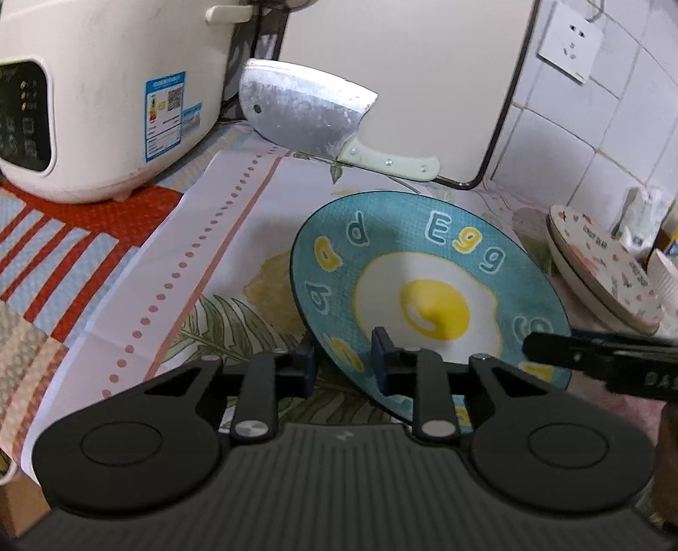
**Question:** Please report the distance between the lens and the spot at <71, 210>.
**Answer:** Approximately 19.9 cm.

**Question:** The spot at <480, 256> farther than the spot at <516, 495> by?
**Answer:** Approximately 20.7 cm.

**Question:** Out of the spot at <109, 233> and the spot at <406, 140>, which one is the farther away?
**Answer:** The spot at <406, 140>.

**Question:** I want the one farther from the camera, the spot at <581, 201> or the spot at <225, 262>.
**Answer:** The spot at <581, 201>.

**Question:** Next, the distance between the spot at <109, 233> and the spot at <225, 262>.
**Answer:** Approximately 10.1 cm.

